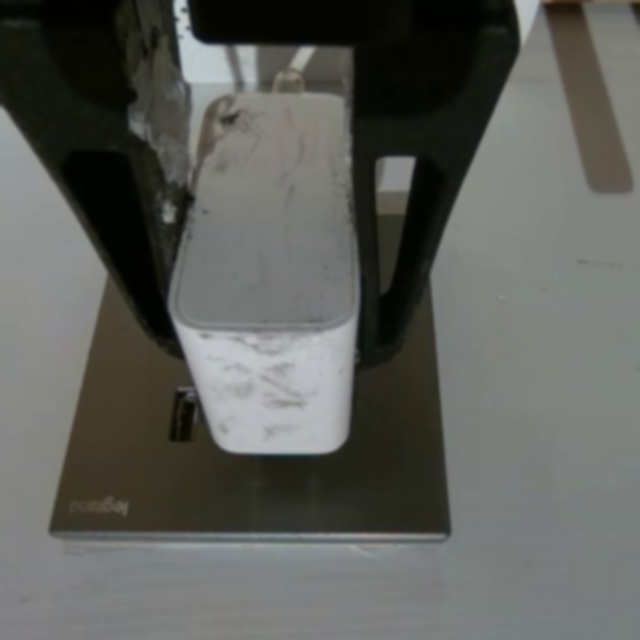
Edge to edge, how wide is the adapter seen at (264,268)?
~3 cm

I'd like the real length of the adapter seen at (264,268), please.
~7 cm

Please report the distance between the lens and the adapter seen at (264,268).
~10 cm

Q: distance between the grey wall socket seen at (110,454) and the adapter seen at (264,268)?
~8 cm

